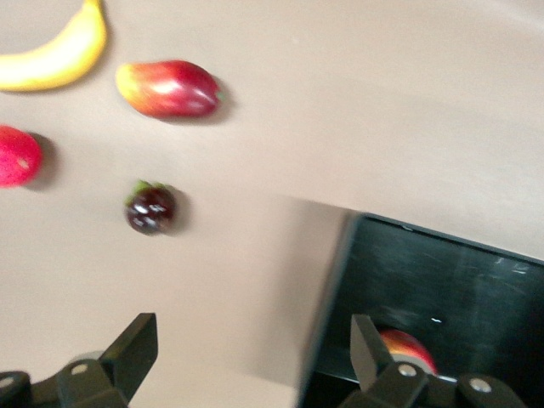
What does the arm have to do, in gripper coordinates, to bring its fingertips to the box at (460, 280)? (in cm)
You'd move 24.3 centimetres right, 5.1 centimetres down and 24.4 centimetres forward.
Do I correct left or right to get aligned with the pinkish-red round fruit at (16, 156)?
It's left for the pinkish-red round fruit at (16, 156).
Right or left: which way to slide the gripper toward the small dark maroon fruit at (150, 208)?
Easy: left.
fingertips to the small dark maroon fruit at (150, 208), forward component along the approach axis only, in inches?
About 8.6 inches along the axis.
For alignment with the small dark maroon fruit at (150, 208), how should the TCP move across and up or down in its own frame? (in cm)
You'd move 13.3 centimetres left and 4.2 centimetres up.
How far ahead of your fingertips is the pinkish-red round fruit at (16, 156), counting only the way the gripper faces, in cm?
22.9 centimetres ahead.
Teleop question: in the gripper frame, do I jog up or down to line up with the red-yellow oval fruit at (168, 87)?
Shift up.
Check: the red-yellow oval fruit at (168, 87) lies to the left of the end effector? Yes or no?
Yes.
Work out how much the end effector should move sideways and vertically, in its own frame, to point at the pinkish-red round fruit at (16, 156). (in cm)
Go 29.4 centimetres left and 10.2 centimetres up.
